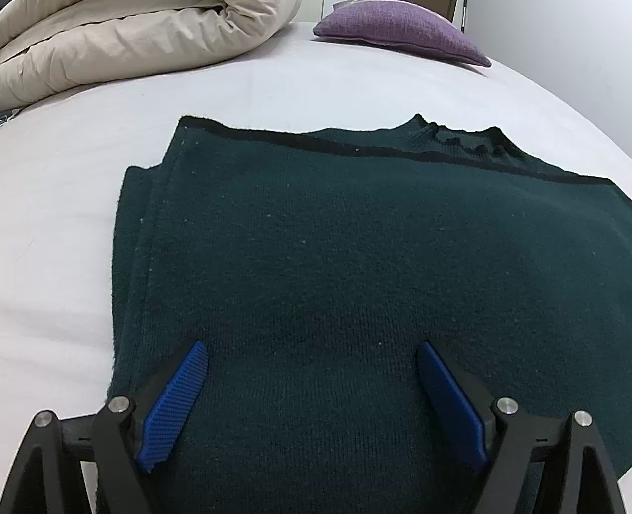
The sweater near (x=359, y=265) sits 138mm from the camera.
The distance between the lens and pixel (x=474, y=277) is 136mm.
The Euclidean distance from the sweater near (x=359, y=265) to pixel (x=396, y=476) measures 91mm.
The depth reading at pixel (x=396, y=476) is 83mm.
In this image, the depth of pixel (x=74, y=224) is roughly 164mm.
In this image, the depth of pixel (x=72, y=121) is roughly 283mm.
